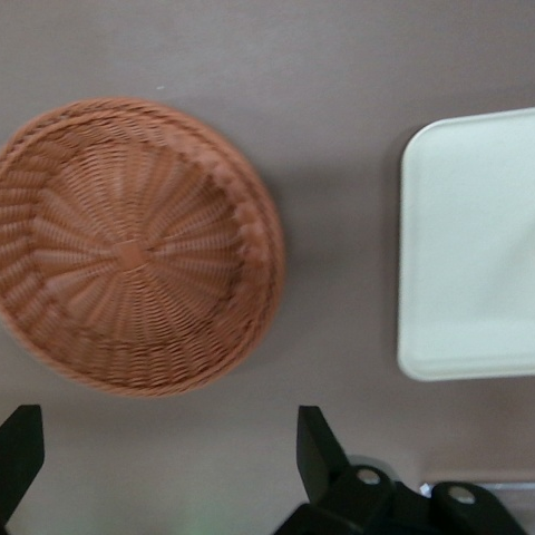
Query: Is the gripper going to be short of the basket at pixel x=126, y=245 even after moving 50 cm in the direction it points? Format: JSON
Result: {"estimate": false}
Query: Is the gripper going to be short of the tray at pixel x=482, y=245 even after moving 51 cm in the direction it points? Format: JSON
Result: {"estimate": false}
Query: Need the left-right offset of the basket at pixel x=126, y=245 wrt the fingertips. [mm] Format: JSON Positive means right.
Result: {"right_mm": -67}
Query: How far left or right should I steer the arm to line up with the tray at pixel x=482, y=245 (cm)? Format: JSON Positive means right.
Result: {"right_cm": 28}
